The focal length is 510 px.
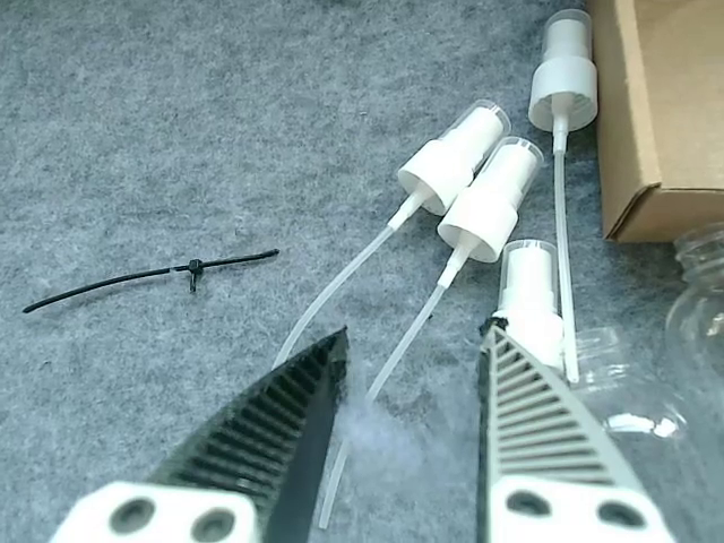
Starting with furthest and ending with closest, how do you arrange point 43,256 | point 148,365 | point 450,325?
point 43,256 → point 148,365 → point 450,325

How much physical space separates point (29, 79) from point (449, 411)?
0.260 meters

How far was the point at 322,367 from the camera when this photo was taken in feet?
0.402

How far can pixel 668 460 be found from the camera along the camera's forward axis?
0.151m

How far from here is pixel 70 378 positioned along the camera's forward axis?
204mm

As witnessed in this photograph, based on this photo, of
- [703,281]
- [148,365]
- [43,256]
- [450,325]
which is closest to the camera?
[703,281]

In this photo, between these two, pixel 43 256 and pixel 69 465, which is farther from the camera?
pixel 43 256

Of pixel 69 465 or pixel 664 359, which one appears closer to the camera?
pixel 664 359

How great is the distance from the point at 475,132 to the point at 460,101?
2.9 centimetres

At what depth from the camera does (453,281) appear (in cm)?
18.3

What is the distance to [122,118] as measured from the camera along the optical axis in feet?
0.784

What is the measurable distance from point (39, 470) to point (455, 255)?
0.177m

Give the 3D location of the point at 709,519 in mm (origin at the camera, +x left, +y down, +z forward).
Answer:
(-102, 73, 148)

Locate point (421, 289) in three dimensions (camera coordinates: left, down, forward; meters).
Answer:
(-0.022, 0.007, 0.185)

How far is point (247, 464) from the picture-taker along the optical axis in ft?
0.295

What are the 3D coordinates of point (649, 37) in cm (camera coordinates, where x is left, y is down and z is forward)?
(-11.0, -8.8, 19.4)

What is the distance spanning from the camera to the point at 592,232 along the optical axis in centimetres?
17.9

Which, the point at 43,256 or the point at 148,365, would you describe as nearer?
the point at 148,365

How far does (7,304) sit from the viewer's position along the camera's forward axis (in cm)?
22.1

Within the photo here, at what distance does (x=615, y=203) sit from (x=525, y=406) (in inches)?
3.55

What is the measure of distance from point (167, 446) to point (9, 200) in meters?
0.143

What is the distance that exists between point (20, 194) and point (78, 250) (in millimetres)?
48

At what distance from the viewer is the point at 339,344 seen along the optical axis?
0.438ft
